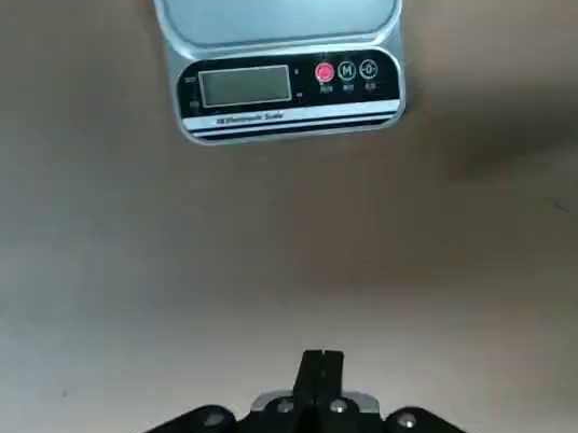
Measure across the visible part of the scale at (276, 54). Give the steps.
Physical size ~ 14.8 cm
Edge pixels: (167, 59), (401, 51)
Apparent size = sqrt((401 - 167)**2 + (59 - 51)**2) = 234 px
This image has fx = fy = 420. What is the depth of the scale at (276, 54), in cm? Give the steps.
Depth = focal length * physical size / apparent size = 420 * 14.8 / 234 = 26.6 cm
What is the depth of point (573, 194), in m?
0.336
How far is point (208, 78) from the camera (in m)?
0.258
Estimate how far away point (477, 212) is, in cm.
32.5
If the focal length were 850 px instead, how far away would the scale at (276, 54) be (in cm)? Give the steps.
Depth = focal length * physical size / apparent size = 850 * 14.8 / 234 = 53.8 cm
